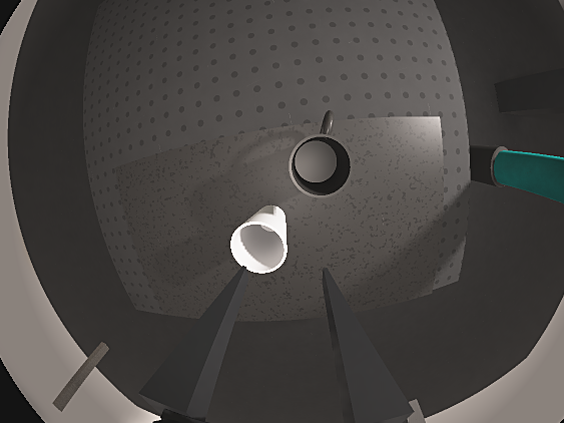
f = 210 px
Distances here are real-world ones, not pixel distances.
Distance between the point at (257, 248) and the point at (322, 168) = 0.156 m
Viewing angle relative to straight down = 17°
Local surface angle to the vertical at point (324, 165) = 90°
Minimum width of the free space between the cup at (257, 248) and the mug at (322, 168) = 0.051 m
